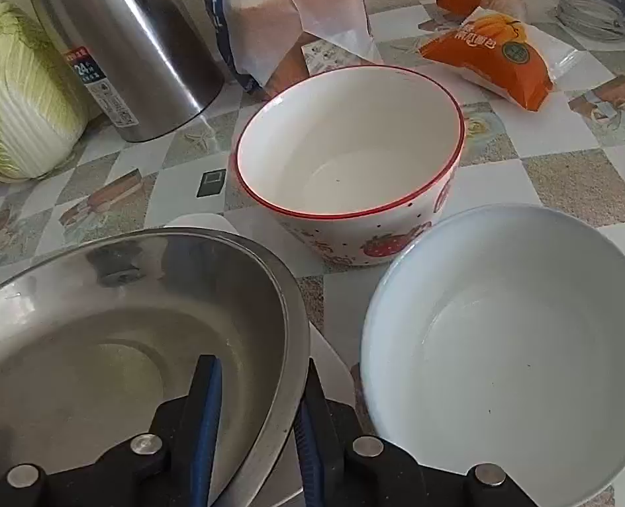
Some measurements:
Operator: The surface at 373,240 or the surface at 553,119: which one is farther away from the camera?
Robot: The surface at 553,119
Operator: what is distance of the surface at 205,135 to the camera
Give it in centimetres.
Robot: 33.0cm
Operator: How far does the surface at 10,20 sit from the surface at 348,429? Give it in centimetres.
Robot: 43.4cm
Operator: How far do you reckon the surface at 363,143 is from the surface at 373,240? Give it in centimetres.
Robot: 9.8cm
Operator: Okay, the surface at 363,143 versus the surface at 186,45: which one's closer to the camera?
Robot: The surface at 363,143
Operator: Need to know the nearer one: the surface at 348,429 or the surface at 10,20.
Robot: The surface at 348,429
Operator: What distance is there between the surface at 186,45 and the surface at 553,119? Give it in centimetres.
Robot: 31.0cm
